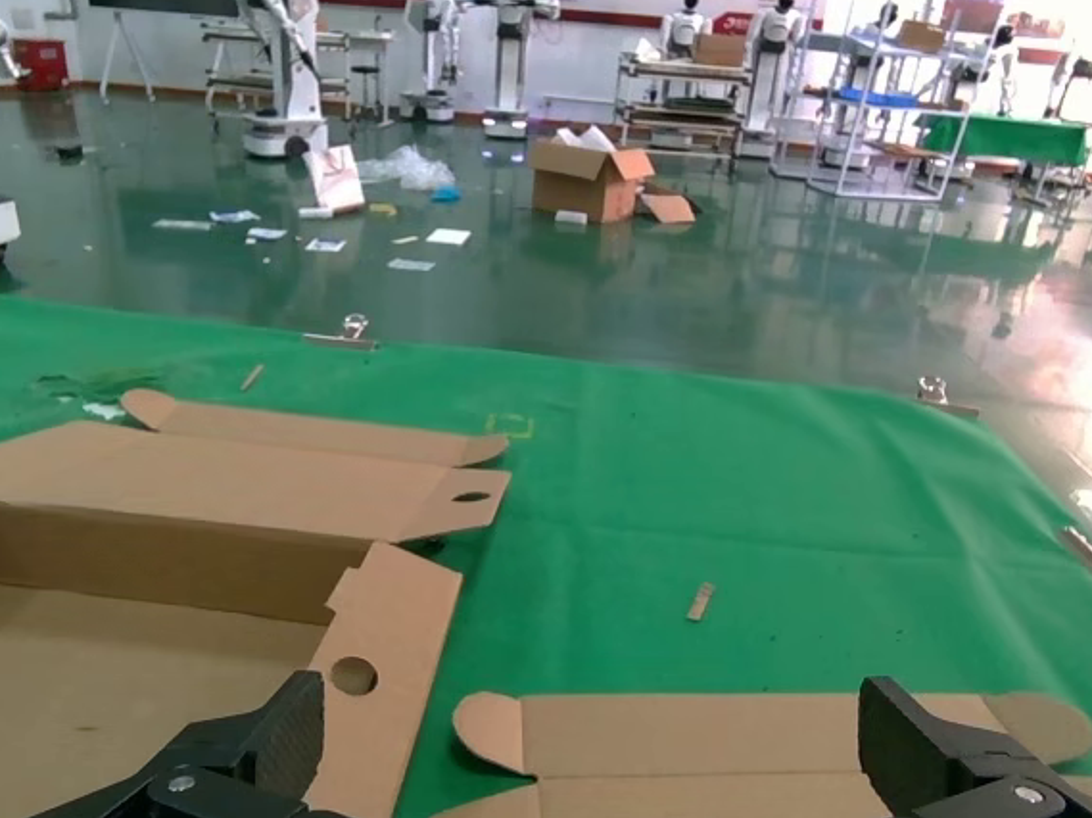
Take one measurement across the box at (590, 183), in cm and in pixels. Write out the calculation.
Physical size ≈ 58.5 cm
Edges: (534, 177), (635, 188)
Size in the image = √((635 - 534)² + (188 - 177)²) = 102 px
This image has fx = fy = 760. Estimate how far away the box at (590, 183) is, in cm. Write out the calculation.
Distance = focal length × physical size / size in the image = 760 × 58.5 / 102 = 435.9 cm
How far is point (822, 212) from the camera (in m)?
4.623
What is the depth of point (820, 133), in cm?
521.9
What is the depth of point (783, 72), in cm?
538.5
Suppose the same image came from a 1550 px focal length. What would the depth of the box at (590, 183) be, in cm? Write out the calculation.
Distance = focal length × physical size / size in the image = 1550 × 58.5 / 102 = 889.0 cm
